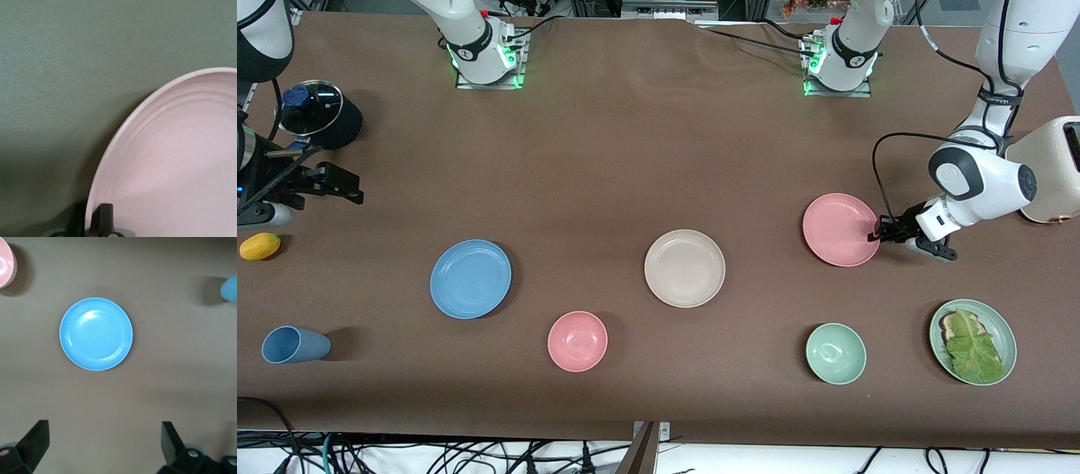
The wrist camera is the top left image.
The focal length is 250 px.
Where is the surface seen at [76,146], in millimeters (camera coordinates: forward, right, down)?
(155, -26, 17)

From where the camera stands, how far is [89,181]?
15.9 cm

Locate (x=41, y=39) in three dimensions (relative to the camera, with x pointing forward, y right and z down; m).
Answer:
(0.147, -0.045, -0.046)

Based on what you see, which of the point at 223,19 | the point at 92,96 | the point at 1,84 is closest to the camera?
the point at 1,84

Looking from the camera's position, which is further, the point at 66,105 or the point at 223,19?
the point at 223,19

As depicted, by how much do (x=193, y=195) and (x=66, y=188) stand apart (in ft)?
0.310

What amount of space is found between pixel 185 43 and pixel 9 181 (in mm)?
152

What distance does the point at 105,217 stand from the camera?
0.455 feet

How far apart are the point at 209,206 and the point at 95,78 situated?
0.423ft

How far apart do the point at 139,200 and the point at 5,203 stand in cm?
8.4

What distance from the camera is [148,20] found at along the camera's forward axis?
0.176m

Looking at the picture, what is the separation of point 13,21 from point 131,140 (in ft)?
0.326

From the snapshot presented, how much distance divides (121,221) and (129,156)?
0.043 m

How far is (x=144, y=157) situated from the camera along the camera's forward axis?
0.556 feet

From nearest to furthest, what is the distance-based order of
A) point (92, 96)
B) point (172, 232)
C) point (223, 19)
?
point (92, 96), point (172, 232), point (223, 19)

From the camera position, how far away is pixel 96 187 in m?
0.136

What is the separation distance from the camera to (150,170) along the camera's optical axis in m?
0.172

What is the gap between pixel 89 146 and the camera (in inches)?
6.25

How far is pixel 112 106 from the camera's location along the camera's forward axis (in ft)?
0.541

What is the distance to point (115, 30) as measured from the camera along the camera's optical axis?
0.166m

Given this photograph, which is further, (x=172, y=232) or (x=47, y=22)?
(x=172, y=232)

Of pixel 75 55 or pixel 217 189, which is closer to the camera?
pixel 75 55

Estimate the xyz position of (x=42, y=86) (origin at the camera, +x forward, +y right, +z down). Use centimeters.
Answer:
(14.7, -4.5, -1.9)
